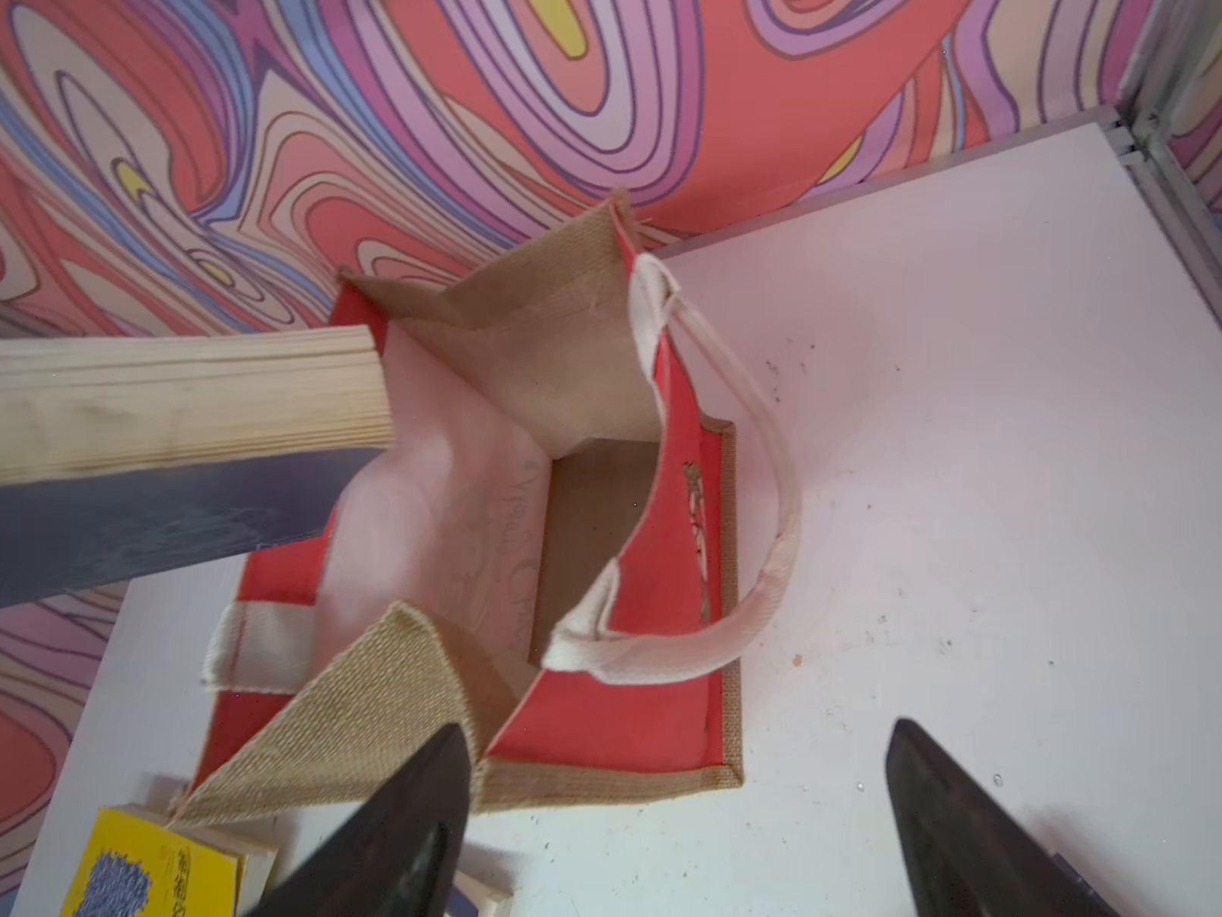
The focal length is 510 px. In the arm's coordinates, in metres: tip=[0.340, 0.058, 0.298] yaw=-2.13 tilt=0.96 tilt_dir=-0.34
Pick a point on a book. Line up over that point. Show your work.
Book: at (159, 453)
Spot straight below the gripper: (811, 739)
Gap right in the picture ≈ -0.118 m
Gap up in the picture ≈ 0.057 m
Picture right, in the arm's axes = (cos(yaw), sin(yaw)) = (cos(-2.13), sin(-2.13)) = (-0.531, -0.848)
Picture up, in the arm's axes = (-sin(yaw), cos(yaw)) = (0.848, -0.531)
Move = gap right × picture right + gap up × picture up = -0.118 × (-0.531, -0.848) + 0.057 × (0.848, -0.531) = (0.111, 0.070) m
Goal = tip + move = (0.340, 0.058) + (0.111, 0.070) = (0.451, 0.128) m
Distance to move = √(0.111² + 0.070²) = 0.131 m
Lined up before moving (within 0.02 m)? 0.131 ≥ 0.02, so no
